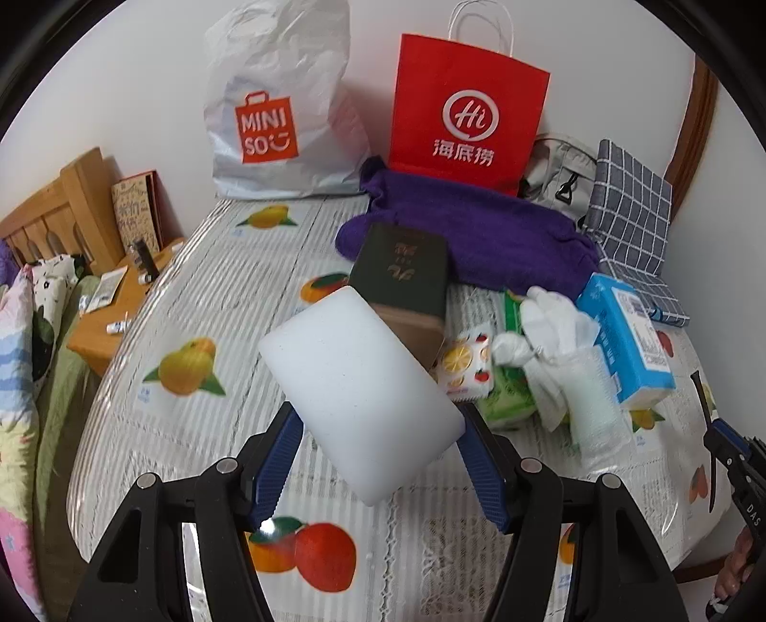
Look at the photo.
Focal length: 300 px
| the white foam sponge block @ (368, 402) aperture needed | 4.7 cm. |
| estimated depth of the white foam sponge block @ (368, 402) | 10.2 cm. |
| Euclidean the red paper bag @ (467, 104)–the white Miniso bag @ (286, 132) | 25.9 cm. |
